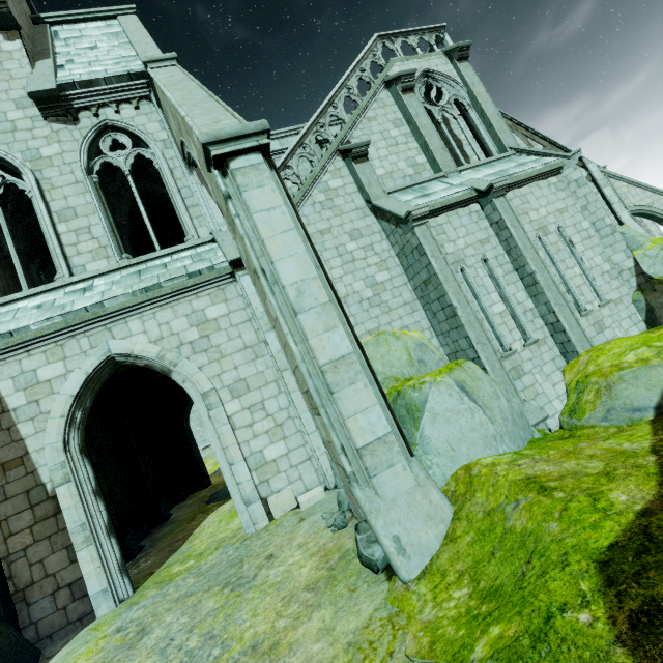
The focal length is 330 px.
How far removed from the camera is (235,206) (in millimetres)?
4551

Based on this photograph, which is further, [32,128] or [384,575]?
[32,128]

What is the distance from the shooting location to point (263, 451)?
766cm

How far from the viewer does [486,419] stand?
466 centimetres

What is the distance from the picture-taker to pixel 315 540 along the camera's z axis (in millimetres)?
5344

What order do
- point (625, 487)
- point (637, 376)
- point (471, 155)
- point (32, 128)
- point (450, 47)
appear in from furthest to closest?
point (471, 155)
point (450, 47)
point (32, 128)
point (637, 376)
point (625, 487)

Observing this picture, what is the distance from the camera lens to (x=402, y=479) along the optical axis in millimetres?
3949

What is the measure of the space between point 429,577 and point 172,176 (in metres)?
10.7

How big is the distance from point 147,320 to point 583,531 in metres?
8.37

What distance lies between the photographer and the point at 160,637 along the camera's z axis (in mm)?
4594

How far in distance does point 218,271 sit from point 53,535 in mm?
6335

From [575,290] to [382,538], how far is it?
11.2m

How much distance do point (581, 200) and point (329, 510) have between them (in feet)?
44.0

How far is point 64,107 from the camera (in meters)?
9.28

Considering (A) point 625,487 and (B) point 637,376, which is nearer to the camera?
(A) point 625,487

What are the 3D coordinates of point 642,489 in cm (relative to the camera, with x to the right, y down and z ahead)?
(242, 123, 258)

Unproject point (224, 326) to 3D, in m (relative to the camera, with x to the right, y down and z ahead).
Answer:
(-2.63, -0.11, 8.13)

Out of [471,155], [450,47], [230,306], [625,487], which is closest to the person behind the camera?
[625,487]

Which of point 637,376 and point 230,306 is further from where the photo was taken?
point 230,306

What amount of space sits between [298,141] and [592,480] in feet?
39.1

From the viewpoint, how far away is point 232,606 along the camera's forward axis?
452cm

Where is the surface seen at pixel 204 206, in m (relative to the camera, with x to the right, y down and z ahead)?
(-3.58, -3.52, 9.35)

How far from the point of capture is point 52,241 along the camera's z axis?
8.42 meters
